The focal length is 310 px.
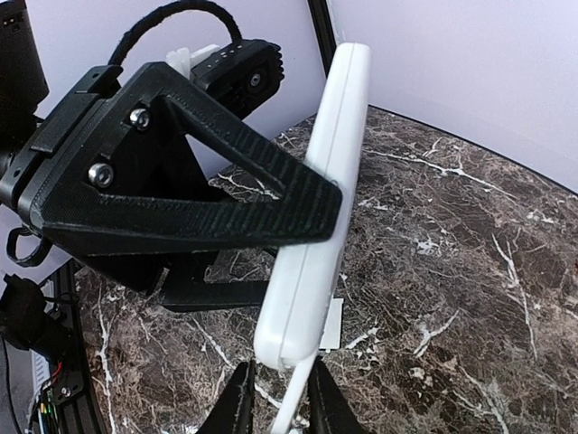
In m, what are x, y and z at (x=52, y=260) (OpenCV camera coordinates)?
(-0.474, 0.090, 0.519)

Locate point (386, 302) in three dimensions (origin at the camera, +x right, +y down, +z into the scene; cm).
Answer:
(11.7, 9.4, 32.2)

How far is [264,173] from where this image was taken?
0.082 meters

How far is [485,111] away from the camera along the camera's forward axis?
1.414 feet

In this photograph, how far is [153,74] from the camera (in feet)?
0.288

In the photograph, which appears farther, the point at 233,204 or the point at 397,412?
the point at 397,412

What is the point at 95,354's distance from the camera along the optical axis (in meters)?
0.362

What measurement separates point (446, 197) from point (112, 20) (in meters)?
0.599

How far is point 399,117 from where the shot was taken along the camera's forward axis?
577mm

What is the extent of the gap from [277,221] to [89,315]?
0.488m

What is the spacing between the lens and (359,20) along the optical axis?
0.536m

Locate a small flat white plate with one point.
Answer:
[332, 324]

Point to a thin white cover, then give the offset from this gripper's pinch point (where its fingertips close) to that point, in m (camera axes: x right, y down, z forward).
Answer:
(294,391), offset (0.003, -0.007, -0.023)

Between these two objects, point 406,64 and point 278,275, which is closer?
point 278,275

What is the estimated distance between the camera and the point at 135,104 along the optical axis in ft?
0.271

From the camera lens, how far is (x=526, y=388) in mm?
203

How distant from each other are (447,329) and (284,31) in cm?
62.6

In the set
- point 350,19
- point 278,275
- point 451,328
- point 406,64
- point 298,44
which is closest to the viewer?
point 278,275

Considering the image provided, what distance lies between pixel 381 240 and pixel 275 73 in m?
0.281
